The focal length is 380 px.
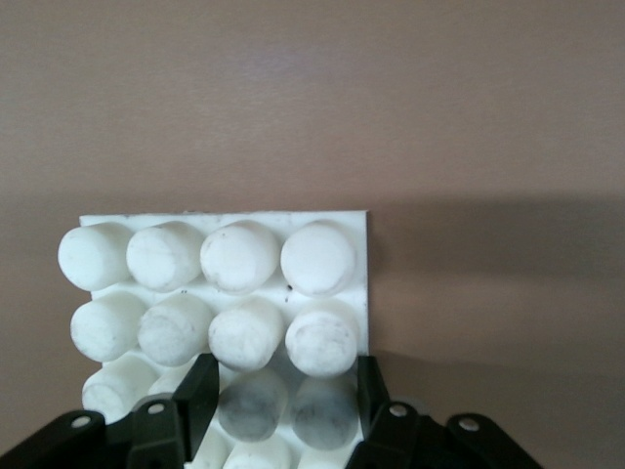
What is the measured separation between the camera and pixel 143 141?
0.524ft

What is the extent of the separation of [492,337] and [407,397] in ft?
0.140

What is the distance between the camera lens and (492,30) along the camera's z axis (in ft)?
0.418

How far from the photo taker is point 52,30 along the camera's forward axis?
0.159m

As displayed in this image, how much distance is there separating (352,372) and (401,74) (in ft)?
0.384

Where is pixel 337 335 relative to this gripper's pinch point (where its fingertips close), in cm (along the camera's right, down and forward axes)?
(1.9, -2.3, -2.6)

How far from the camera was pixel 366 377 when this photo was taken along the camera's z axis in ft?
0.442

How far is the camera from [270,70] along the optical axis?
0.472 feet

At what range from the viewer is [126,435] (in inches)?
4.28

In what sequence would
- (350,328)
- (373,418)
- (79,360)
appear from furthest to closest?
(79,360), (350,328), (373,418)

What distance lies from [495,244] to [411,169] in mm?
42

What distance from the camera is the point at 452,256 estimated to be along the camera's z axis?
0.473 ft

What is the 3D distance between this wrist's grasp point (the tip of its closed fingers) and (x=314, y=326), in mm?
38

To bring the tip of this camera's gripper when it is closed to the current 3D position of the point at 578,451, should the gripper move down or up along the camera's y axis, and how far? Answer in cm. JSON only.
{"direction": "down", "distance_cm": 2.5}

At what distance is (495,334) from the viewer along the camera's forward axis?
14.6cm

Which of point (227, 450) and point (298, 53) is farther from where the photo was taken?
point (227, 450)

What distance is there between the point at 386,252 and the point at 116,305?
0.375 feet

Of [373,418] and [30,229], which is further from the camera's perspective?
[30,229]

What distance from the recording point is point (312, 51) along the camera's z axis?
140mm

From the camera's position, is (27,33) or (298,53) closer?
(298,53)

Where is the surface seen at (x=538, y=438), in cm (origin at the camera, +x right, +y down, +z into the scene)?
(9.0, 8.1, 15.0)

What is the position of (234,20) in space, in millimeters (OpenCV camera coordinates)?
(-31, -82, 143)

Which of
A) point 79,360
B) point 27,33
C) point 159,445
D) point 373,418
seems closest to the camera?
point 159,445

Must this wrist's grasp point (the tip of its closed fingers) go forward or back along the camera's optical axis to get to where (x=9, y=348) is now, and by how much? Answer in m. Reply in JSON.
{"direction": "forward", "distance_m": 0.032}

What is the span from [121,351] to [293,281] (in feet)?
0.278

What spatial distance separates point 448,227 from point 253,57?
9.9cm

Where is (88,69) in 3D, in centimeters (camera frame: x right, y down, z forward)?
(-9.6, -7.1, 15.9)
